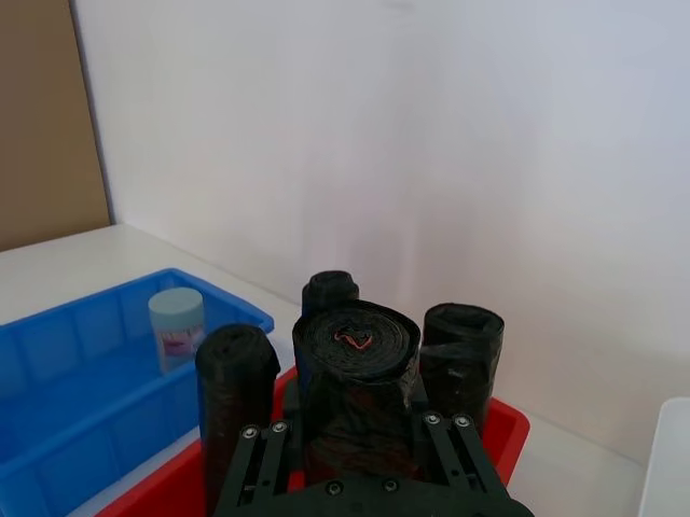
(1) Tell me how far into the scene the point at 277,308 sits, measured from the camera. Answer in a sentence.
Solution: The point at 277,308 has a depth from the camera of 564 millimeters.
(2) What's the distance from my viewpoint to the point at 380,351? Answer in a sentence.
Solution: The point at 380,351 is at a depth of 144 millimeters.
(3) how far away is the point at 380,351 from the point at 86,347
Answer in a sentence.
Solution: Going straight from the point at 86,347 to the point at 380,351 covers 404 millimeters.
